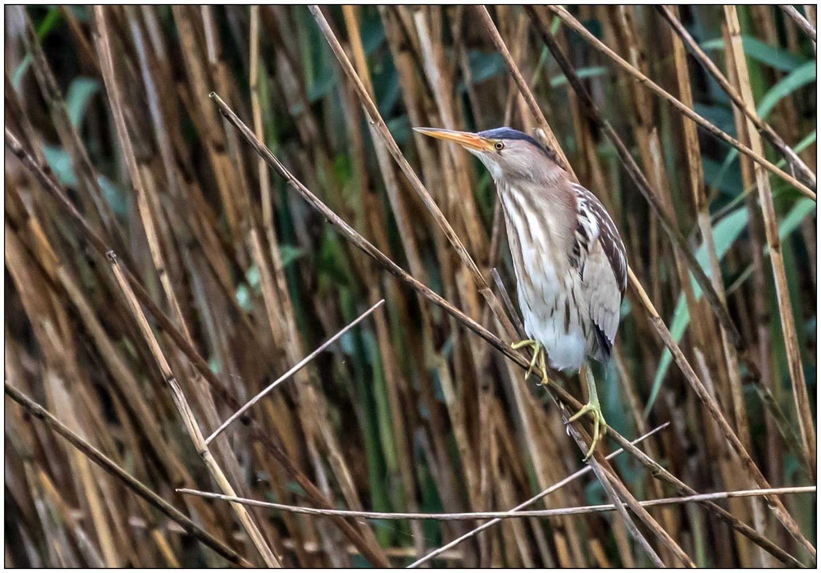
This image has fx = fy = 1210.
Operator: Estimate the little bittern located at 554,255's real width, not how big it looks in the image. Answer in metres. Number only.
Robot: 0.082
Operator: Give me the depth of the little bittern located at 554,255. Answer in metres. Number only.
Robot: 0.921
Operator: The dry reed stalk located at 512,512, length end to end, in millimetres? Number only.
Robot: 385
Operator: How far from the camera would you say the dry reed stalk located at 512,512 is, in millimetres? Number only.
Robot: 751
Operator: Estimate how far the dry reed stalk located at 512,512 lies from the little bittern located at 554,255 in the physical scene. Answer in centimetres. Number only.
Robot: 24.1
